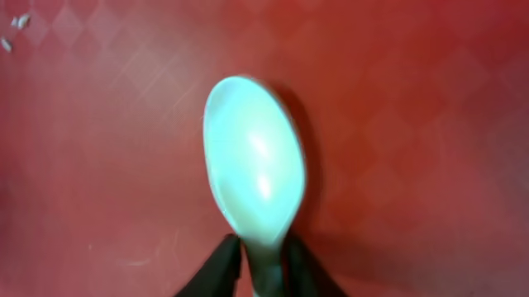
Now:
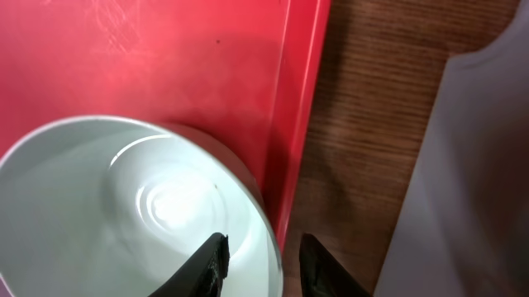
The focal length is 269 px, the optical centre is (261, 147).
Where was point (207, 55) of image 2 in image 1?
out of view
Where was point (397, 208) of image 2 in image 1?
out of view
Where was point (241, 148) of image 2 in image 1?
out of view
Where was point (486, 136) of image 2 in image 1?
out of view
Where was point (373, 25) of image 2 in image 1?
out of view
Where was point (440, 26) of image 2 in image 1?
out of view
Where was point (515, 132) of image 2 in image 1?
out of view
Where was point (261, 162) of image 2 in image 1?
out of view
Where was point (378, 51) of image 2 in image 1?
out of view
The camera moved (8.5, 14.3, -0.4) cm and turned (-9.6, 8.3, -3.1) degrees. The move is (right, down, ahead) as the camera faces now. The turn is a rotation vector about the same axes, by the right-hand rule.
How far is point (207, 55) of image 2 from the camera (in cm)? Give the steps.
Same point in image 1: out of view, so can't triangulate
Depth ~ 12.4 cm
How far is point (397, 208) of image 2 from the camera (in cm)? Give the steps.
Same point in image 1: out of view, so can't triangulate
Depth ~ 13.6 cm
